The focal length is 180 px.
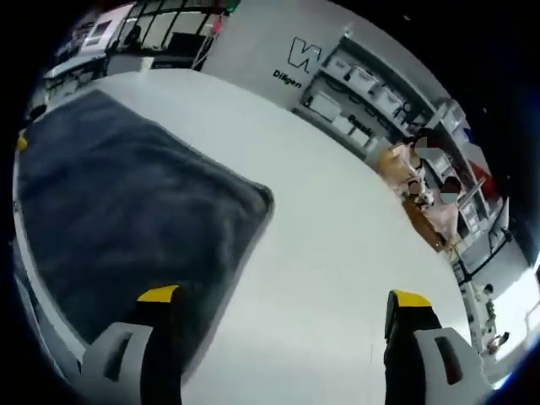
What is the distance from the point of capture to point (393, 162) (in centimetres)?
107.7

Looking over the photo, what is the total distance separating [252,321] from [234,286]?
0.136 ft

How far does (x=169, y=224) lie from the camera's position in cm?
16.8

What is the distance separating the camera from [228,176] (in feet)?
0.883

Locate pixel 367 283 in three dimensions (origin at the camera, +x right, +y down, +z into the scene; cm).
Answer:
(15.5, 12.9, 27.1)

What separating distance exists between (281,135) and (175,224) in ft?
1.533

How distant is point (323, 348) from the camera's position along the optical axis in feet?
0.514

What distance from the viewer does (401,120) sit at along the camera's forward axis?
6.669ft

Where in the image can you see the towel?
[118,211]

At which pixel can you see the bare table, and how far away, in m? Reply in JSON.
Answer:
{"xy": [337, 253], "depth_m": 0.286}

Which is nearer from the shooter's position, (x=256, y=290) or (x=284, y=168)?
(x=256, y=290)

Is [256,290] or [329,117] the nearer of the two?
[256,290]

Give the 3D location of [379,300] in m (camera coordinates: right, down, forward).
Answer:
(0.177, 0.162, 0.253)

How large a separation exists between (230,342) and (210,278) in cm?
6.6

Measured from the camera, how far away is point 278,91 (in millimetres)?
2267

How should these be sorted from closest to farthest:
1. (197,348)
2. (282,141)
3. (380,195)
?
(197,348) → (282,141) → (380,195)

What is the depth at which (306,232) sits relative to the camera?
0.283m

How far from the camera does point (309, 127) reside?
863mm

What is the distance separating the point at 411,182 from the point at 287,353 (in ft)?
4.301
